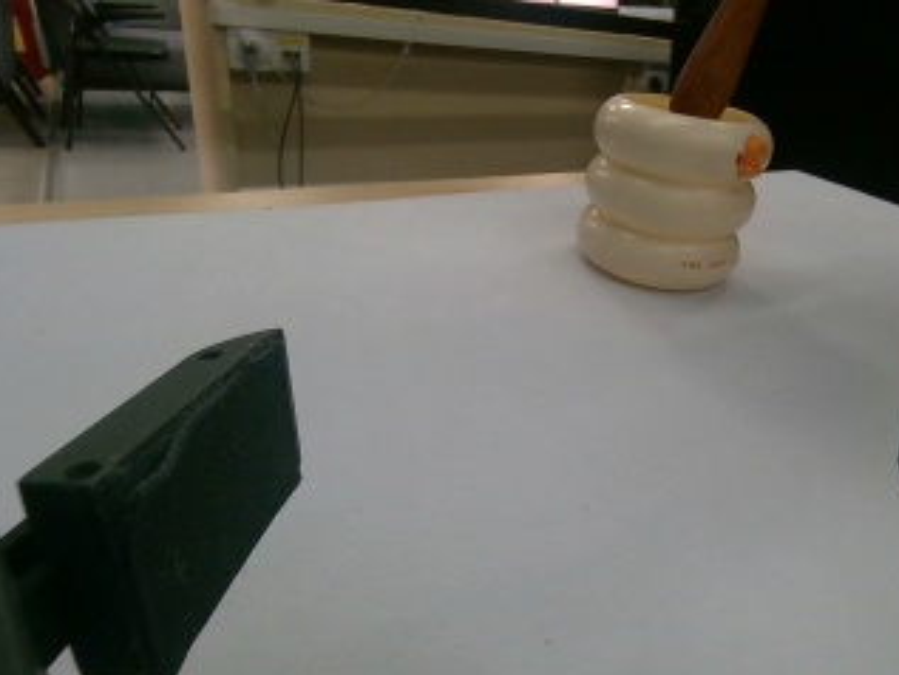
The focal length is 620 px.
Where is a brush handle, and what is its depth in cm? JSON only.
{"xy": [710, 75], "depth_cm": 33.9}
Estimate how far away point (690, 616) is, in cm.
17.6
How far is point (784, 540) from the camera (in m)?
0.21
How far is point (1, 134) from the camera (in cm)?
273.5
